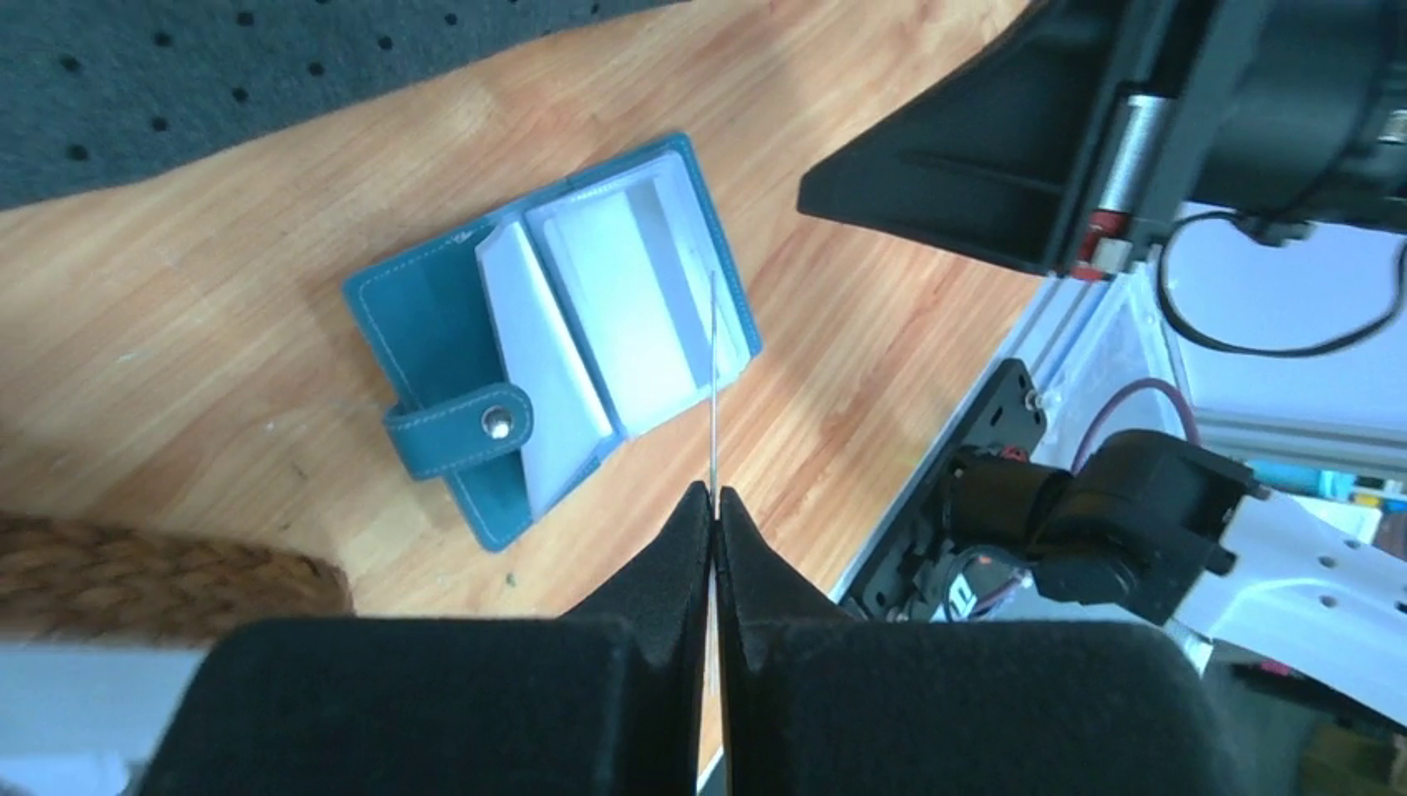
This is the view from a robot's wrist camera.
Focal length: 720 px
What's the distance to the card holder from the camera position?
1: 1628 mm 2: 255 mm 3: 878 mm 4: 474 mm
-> 2
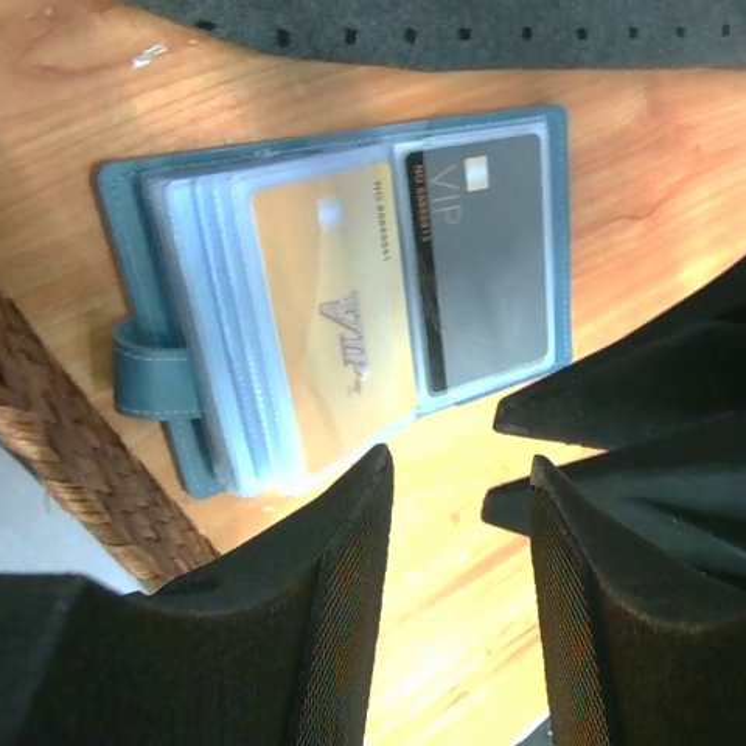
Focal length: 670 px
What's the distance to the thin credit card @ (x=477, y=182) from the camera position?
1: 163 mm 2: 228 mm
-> 2
